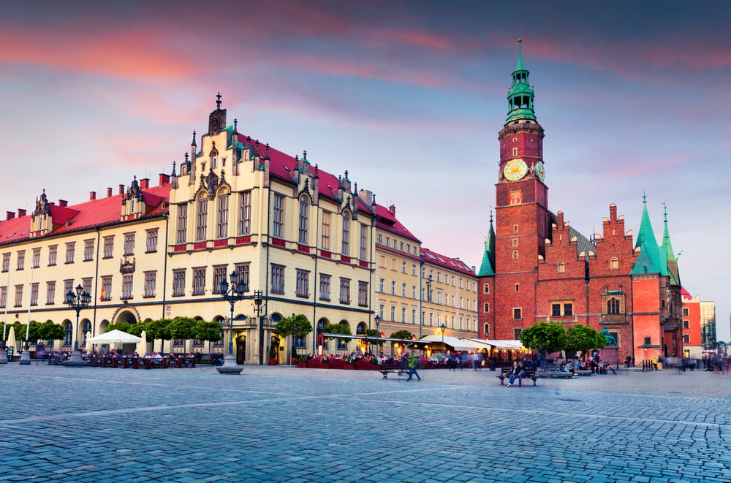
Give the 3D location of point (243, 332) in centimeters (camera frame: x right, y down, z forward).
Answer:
(-974, 726, 5216)

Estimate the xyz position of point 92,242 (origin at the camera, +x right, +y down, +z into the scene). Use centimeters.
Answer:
(-2776, 15, 6625)

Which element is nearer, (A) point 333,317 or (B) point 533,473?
(B) point 533,473

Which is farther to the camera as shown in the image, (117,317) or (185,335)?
(117,317)

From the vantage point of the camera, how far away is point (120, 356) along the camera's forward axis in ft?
142

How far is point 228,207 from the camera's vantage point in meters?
55.0

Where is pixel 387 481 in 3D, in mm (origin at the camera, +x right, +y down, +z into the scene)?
(261, 2809, 7633)

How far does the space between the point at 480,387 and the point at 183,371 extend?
737 inches

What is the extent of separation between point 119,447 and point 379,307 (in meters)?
58.7

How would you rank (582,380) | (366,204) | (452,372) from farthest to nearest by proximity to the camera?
1. (366,204)
2. (452,372)
3. (582,380)

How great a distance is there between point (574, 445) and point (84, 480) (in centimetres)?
734

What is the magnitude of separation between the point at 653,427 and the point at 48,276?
6873 centimetres

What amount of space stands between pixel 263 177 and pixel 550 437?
43.7 m

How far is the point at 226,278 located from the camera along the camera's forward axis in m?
54.3

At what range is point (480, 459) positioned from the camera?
905 cm

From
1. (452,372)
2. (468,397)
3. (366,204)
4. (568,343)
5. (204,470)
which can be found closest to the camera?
(204,470)

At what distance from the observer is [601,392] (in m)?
24.8

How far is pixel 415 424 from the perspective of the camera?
13008 mm

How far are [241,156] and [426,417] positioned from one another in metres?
43.8

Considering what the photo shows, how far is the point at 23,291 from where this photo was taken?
71875 mm

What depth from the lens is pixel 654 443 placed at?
36.1 ft

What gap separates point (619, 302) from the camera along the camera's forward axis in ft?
261

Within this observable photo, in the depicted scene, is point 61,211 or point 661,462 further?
point 61,211
